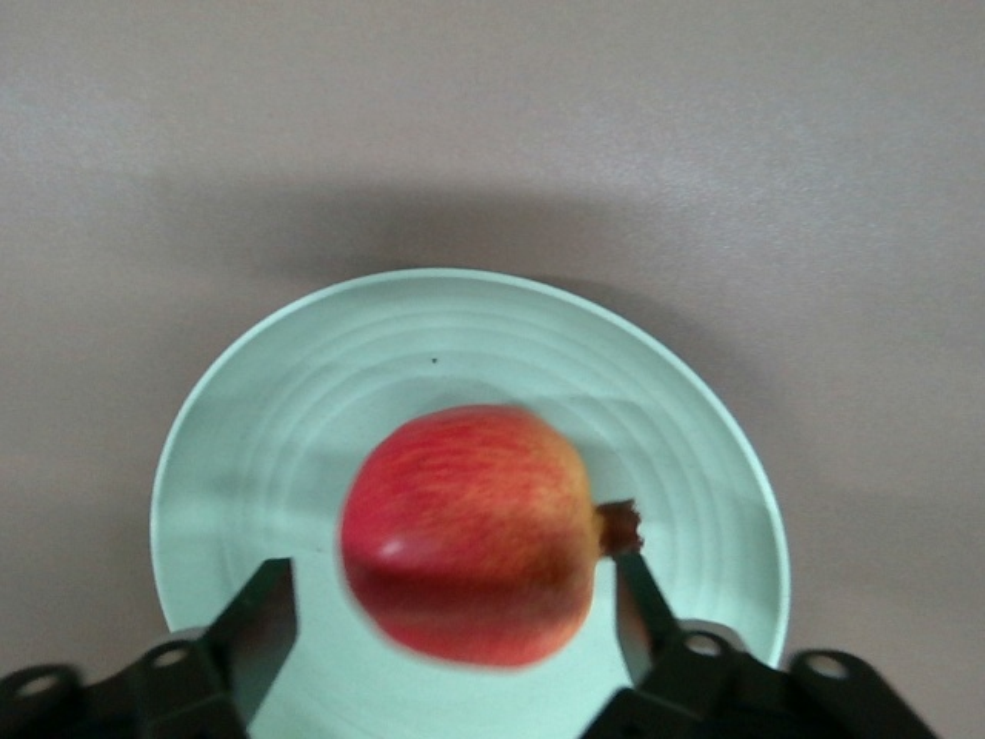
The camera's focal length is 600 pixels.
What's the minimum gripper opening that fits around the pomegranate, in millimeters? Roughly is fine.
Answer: Roughly 74 millimetres
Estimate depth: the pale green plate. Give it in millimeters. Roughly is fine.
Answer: Roughly 216 millimetres
